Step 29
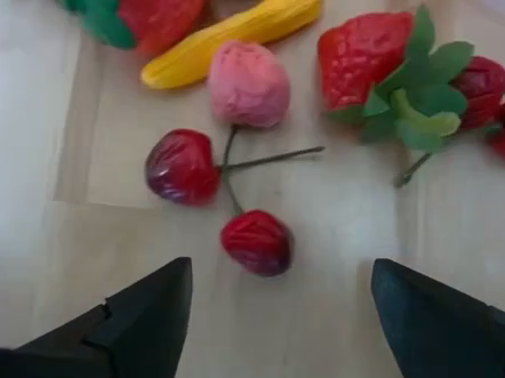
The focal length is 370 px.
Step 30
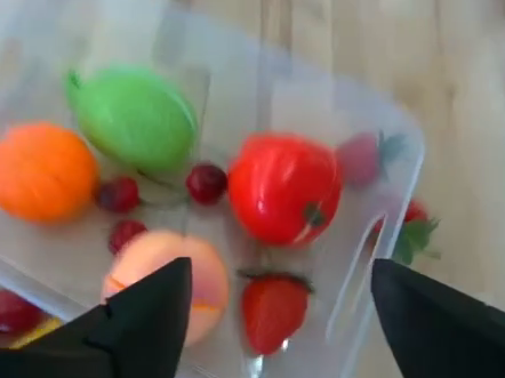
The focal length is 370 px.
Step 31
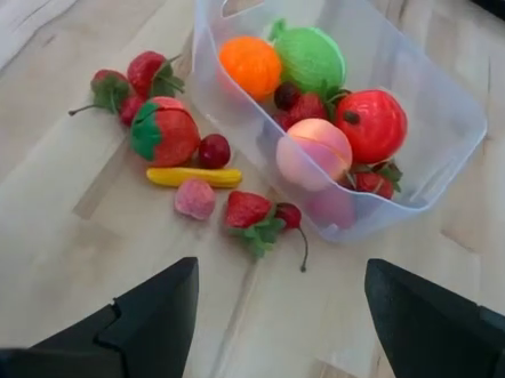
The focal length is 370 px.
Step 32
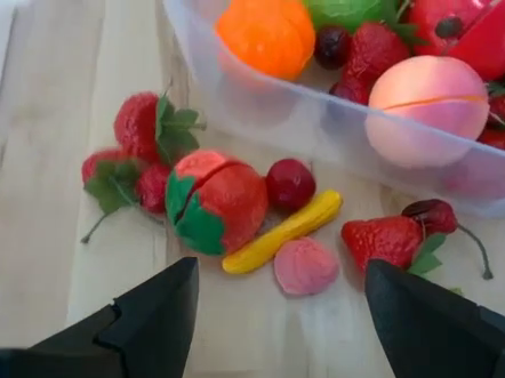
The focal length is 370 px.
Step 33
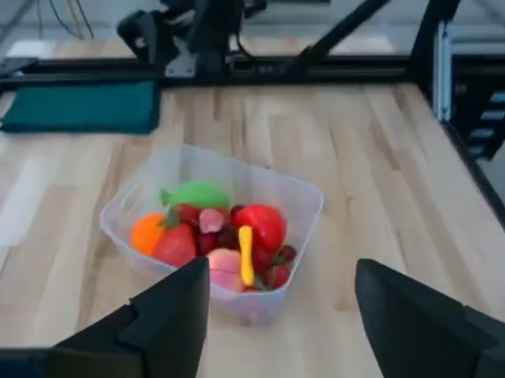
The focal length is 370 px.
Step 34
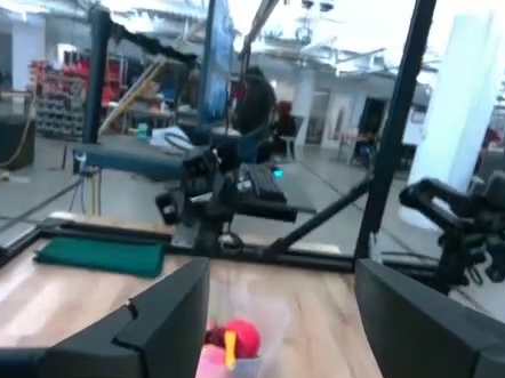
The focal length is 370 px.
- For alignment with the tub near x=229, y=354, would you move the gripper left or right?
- left
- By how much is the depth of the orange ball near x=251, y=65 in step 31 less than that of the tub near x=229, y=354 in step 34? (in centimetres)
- 16.1 cm
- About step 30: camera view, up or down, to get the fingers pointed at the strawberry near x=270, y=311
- down
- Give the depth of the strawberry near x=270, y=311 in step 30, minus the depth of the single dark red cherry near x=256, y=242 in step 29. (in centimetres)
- 6.5 cm
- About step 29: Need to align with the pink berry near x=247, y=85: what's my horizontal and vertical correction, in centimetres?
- 1.1 cm left and 5.3 cm up
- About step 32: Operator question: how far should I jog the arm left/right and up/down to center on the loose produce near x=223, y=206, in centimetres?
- 2.1 cm left and 0.6 cm up
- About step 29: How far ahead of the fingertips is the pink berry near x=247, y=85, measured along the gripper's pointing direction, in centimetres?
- about 1.9 cm
